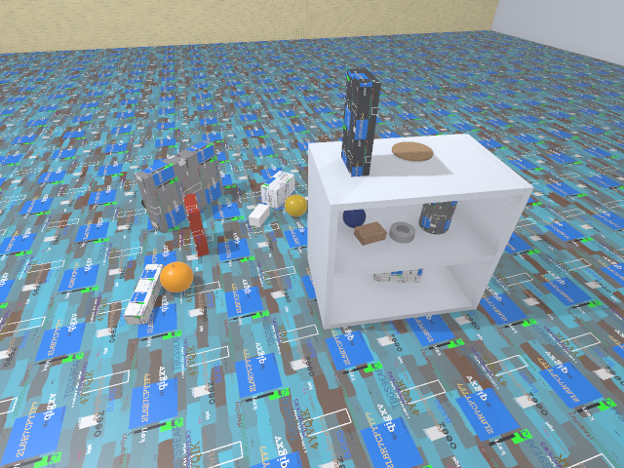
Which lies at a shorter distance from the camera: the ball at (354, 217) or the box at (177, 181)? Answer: ball
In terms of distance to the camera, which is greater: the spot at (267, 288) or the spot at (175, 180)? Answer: spot at (175, 180)
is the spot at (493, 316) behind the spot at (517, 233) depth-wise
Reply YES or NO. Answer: NO
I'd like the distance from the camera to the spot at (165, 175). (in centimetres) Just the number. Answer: 108.3
